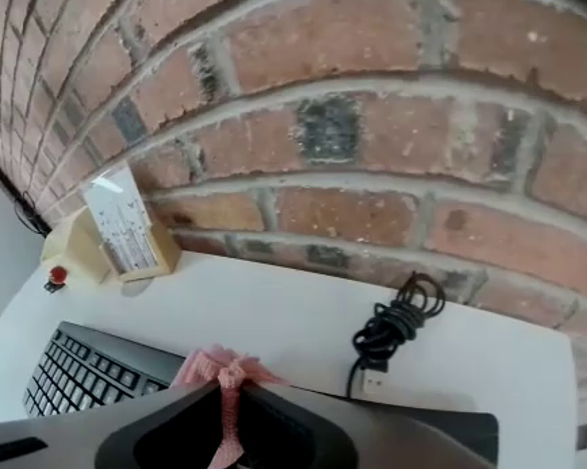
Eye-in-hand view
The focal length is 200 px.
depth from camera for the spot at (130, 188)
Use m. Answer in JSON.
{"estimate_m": 0.186}
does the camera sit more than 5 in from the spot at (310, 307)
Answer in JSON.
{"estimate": true}
